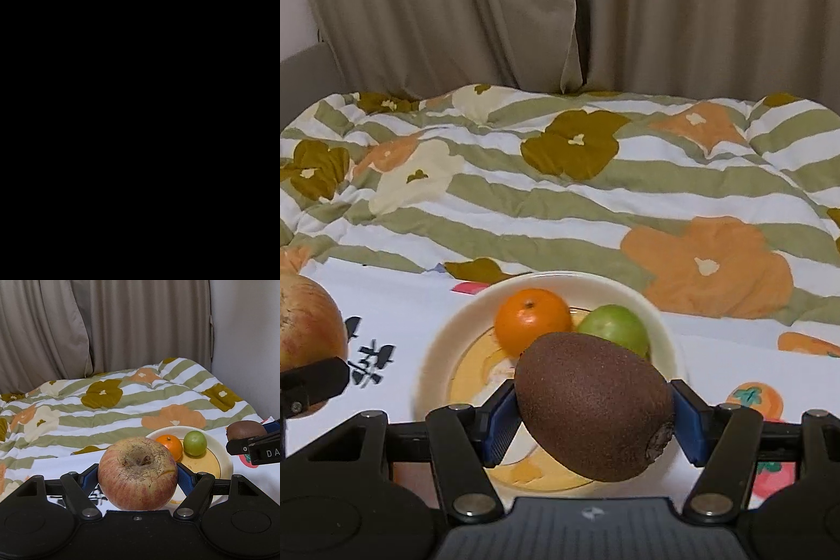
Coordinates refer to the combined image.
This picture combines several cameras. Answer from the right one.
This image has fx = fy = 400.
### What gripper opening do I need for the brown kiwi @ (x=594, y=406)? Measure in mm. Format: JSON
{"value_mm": 56}

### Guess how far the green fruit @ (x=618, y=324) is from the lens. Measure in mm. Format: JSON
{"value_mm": 282}

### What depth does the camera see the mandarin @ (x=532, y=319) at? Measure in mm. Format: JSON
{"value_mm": 291}

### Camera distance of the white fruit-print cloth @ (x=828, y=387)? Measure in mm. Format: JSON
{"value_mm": 282}

